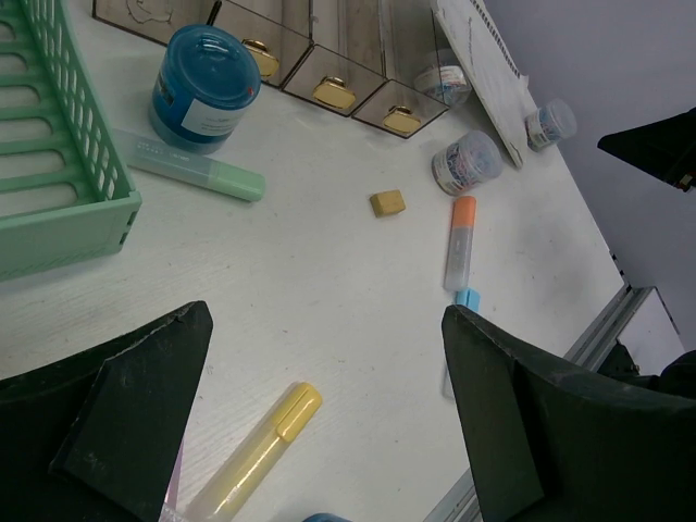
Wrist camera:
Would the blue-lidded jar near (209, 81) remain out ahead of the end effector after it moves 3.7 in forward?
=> Yes.
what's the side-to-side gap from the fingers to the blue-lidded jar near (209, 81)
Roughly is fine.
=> 3 in to the left.
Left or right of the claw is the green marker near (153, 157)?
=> Left.
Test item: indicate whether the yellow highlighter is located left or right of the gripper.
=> Left.
